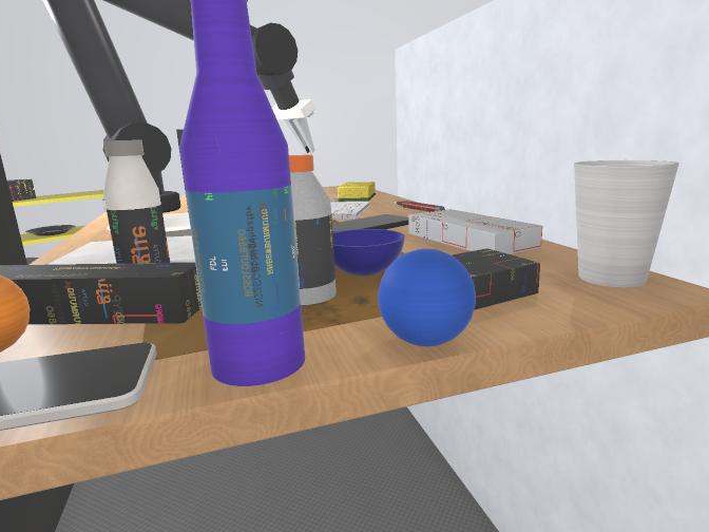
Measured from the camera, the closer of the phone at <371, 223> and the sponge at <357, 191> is the phone.
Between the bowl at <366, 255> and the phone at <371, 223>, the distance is 28.4cm.
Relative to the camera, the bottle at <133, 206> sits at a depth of 41.6cm.
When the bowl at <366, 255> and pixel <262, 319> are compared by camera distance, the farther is the bowl at <366, 255>.
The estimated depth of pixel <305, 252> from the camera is 39.8cm.
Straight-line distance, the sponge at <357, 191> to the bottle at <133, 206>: 67.2cm.
